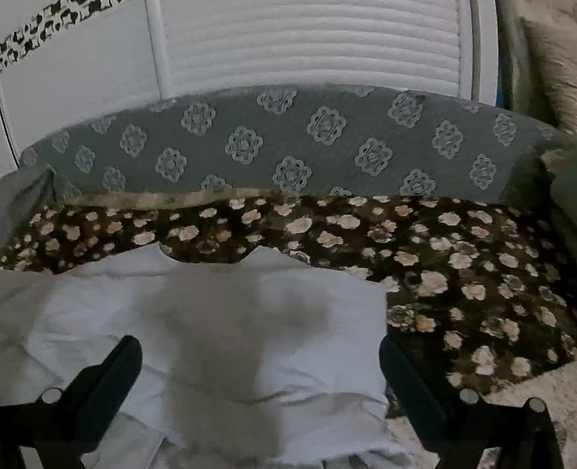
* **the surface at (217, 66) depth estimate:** 71.5 cm.
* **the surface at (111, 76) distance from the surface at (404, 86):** 92.3 cm.
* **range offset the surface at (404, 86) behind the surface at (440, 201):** 18.4 cm.
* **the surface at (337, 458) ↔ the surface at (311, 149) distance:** 53.5 cm.
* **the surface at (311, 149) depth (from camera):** 57.6 cm.
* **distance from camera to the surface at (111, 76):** 70.8 cm.
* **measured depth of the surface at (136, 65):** 69.8 cm.
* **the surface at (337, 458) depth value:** 17.4 cm.
